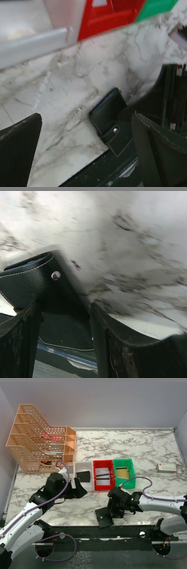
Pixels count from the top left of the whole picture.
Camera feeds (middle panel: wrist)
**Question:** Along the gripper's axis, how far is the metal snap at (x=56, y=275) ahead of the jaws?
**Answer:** about 0.7 centimetres

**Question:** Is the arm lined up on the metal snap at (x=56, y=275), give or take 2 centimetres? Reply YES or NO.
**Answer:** NO

